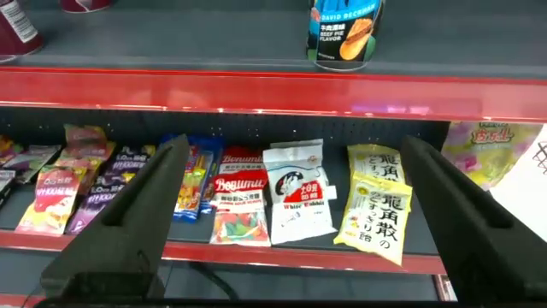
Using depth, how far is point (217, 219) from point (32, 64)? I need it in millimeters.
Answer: Roughly 422 mm.
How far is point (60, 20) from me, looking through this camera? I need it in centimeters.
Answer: Somewhere near 37.0 cm.
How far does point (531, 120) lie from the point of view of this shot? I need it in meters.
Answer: Looks like 0.274 m.
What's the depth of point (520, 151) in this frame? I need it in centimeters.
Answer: Around 62.0 cm.
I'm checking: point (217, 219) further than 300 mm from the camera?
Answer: Yes
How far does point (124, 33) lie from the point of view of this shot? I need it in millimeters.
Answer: Roughly 333 mm.
